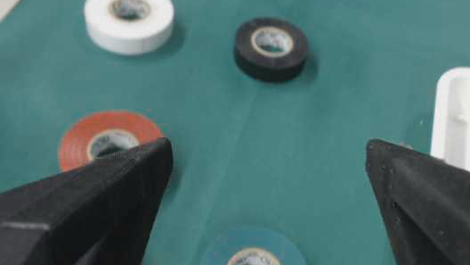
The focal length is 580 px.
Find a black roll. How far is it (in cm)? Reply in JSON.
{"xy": [271, 47], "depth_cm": 52.0}
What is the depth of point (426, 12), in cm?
60.0
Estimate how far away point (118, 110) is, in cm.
44.7
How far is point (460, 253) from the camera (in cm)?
9.3
